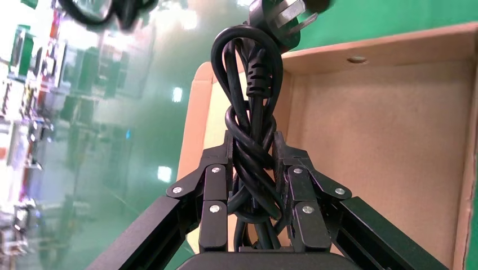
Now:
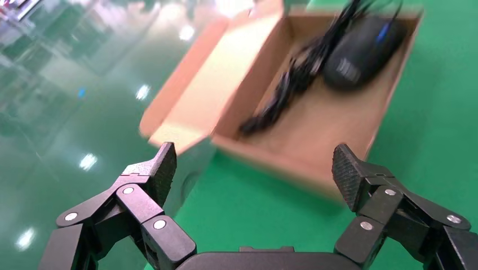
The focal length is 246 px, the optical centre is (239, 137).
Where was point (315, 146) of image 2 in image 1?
hidden
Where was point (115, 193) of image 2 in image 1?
on the gripper
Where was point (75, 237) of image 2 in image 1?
on the gripper
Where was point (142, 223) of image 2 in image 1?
on the gripper
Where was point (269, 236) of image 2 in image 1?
out of view
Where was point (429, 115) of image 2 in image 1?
out of view
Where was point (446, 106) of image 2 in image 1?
out of view
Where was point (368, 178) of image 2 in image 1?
on the gripper
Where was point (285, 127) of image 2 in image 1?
hidden
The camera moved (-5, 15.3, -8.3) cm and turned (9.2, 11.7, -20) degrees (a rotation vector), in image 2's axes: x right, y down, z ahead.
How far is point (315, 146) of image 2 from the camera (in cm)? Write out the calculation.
Same point in image 1: hidden, so can't triangulate
Depth: about 31.5 cm
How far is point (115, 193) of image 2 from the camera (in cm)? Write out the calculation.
Same point in image 1: it moves with the camera, so can't triangulate
Depth: about 10.7 cm
